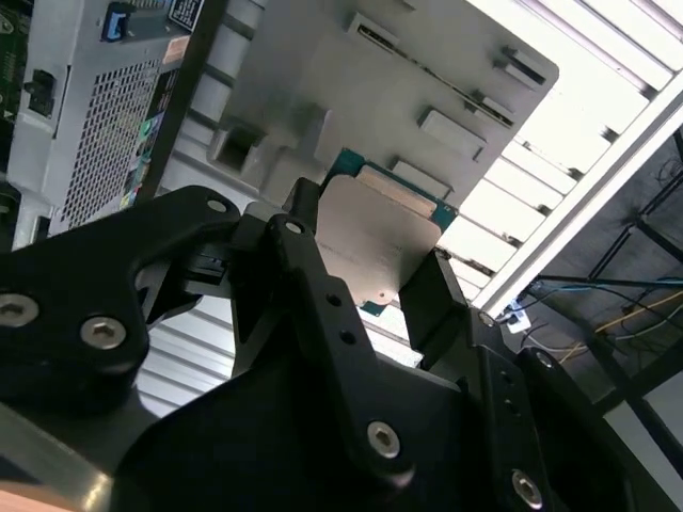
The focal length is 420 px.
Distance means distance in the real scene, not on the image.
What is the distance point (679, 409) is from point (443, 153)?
1.27 meters

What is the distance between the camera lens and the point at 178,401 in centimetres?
52.7

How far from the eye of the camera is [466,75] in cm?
32.3

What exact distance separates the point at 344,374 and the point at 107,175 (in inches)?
10.80

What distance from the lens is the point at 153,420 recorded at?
2.43 inches

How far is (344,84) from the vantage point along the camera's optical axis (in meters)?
0.33

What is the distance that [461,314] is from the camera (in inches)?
4.90

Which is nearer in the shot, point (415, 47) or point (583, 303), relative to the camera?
point (415, 47)

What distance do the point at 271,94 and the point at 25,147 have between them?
0.18m

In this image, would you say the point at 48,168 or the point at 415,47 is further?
the point at 415,47

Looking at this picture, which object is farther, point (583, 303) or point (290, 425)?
point (583, 303)

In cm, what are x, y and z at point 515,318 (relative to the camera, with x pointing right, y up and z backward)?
(59.9, -22.0, -143.1)

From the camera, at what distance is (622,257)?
1332 millimetres

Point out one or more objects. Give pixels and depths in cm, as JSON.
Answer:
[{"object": "cpu", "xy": [376, 228], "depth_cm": 14.0}, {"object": "grey fixture tray", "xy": [352, 96], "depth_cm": 33.3}]

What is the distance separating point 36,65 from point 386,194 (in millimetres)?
160

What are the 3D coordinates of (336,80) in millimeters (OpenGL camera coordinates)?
(-2, 135, -328)

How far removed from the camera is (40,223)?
0.758ft

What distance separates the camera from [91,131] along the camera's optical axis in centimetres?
22.6
